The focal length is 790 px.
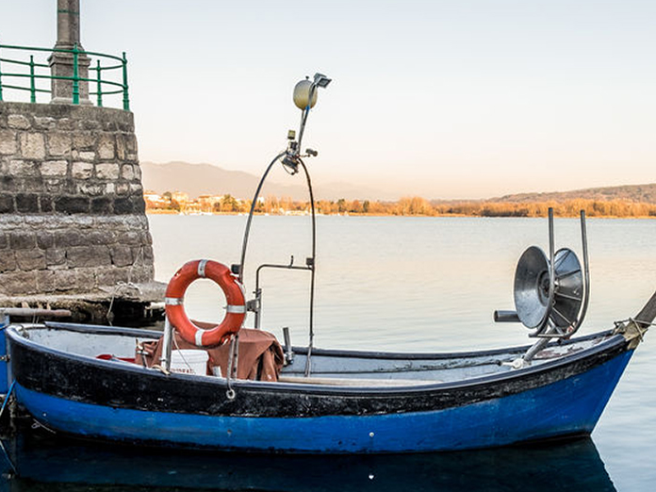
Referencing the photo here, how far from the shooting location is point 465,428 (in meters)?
6.78

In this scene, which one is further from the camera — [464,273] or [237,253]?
[237,253]

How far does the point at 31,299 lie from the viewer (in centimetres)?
1226

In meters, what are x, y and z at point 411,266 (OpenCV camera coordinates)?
(3.29, 0.80, 31.40)

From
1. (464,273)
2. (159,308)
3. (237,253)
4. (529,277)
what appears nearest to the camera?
(529,277)

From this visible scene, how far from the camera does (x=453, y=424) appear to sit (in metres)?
6.75

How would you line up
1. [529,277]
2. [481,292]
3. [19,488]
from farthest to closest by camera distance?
[481,292]
[529,277]
[19,488]

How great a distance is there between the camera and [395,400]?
6.62 m

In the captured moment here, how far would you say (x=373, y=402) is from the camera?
6.63 m

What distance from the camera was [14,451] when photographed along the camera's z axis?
690 cm

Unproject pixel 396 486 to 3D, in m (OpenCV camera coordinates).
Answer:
(0.54, 1.90, 6.29)

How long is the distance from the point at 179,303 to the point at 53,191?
23.2 feet

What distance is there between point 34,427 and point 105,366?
1.43 metres

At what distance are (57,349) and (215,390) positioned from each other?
6.36 feet

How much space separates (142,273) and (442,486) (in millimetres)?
8530

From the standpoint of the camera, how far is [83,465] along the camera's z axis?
661 centimetres

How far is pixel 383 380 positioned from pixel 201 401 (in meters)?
1.97

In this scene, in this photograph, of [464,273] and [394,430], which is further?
[464,273]

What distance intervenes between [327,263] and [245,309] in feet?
85.2

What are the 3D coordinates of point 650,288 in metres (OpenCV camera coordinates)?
(9.29, 1.24, 23.11)

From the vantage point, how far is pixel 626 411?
9184 millimetres

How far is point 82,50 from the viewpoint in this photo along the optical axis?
1341cm

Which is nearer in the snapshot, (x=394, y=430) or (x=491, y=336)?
(x=394, y=430)
